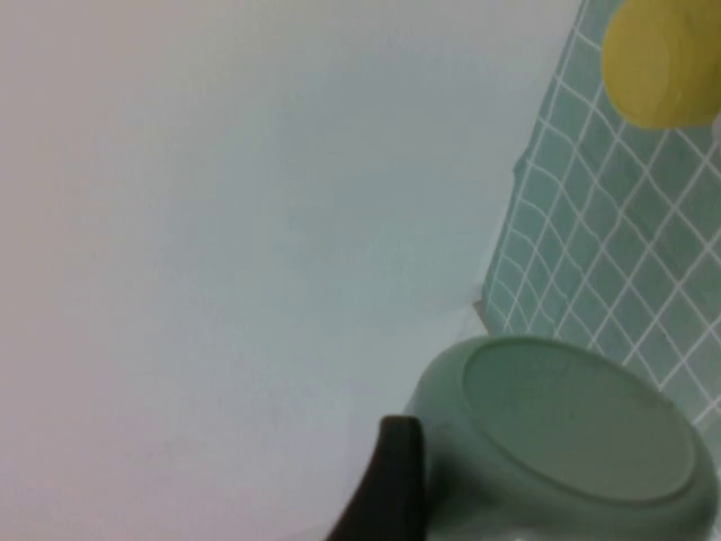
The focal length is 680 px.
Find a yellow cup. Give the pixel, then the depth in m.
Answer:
(665,59), 0.258 m

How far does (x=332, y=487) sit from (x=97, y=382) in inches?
23.14

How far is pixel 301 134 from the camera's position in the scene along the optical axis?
1.764ft

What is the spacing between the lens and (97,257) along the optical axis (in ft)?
1.83

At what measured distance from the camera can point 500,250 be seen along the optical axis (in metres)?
0.81

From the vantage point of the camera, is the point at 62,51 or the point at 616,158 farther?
the point at 616,158

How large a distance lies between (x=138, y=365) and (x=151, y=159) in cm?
26.9

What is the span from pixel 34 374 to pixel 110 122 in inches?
11.55

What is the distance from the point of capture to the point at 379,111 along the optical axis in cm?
55.1

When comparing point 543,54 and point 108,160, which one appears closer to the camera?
point 108,160

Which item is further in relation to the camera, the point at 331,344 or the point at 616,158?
the point at 331,344

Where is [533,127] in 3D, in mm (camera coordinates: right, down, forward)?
(173, -144, 649)

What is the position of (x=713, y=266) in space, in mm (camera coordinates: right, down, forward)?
(256, -9, 486)

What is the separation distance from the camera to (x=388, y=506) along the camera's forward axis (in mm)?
86

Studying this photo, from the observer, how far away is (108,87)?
1.453 ft

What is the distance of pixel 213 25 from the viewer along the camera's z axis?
0.44 metres

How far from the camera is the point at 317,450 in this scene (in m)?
1.03

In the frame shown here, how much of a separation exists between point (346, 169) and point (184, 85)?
0.17m
